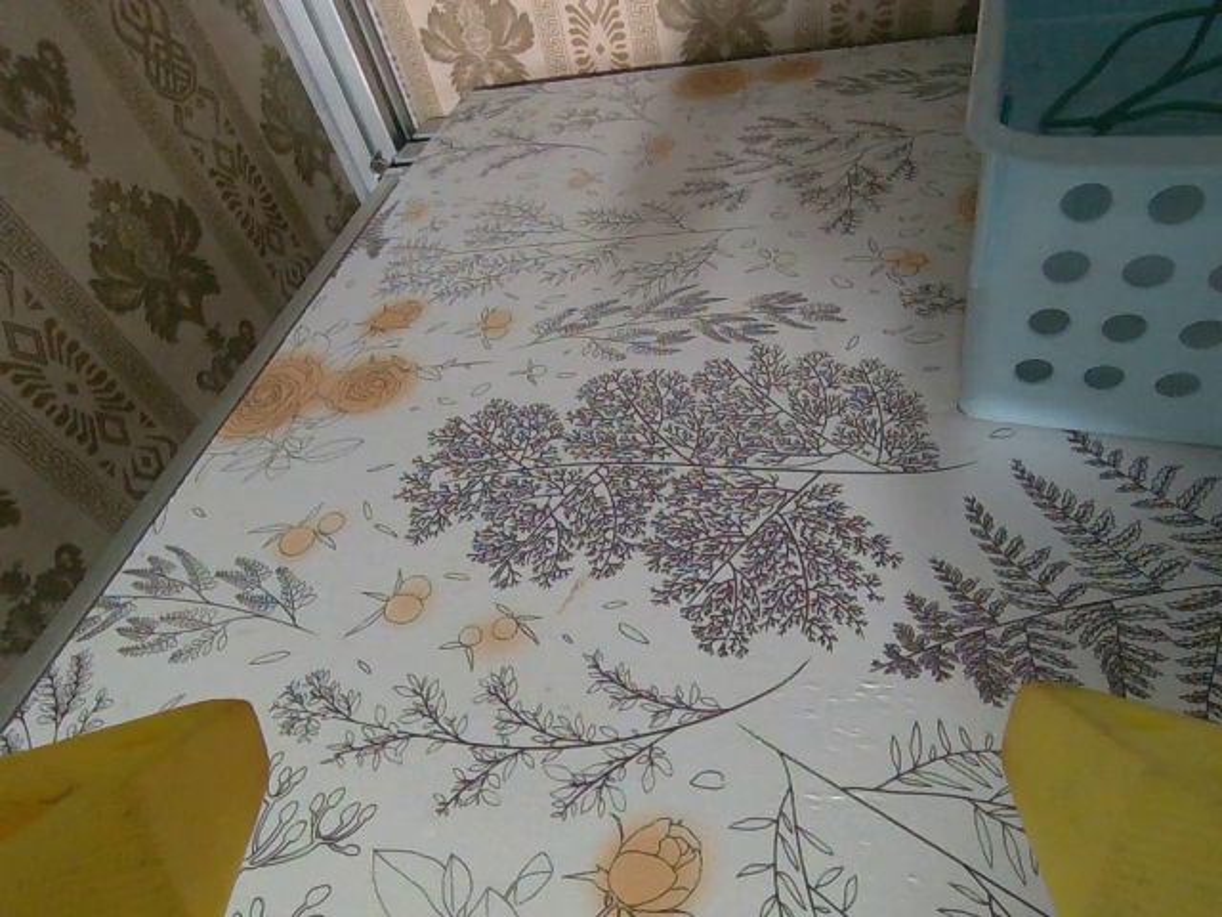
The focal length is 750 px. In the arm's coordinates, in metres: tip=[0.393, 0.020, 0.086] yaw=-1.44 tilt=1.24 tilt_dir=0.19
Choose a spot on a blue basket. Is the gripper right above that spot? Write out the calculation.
Blue basket: pixel (1098, 249)
Going straight down, the gripper lands at: (693, 887)
Error right in the picture ≈ 0.097 m
Error up in the picture ≈ 0.093 m
Picture right, in the arm's axes = (cos(yaw), sin(yaw)) = (cos(-1.44), sin(-1.44)) = (0.130, -0.991)
Picture up, in the arm's axes = (-sin(yaw), cos(yaw)) = (0.991, 0.130)
Move = error right × picture right + error up × picture up = 0.097 × (0.130, -0.991) + 0.093 × (0.991, 0.130) = (0.105, -0.084) m
Goal = tip + move = (0.393, 0.020) + (0.105, -0.084) = (0.498, -0.064) m
Length of the move = √(0.105² + (-0.084)²) = 0.134 m
Lined up (within 0.02 m)? 0.134 ≥ 0.02, so no
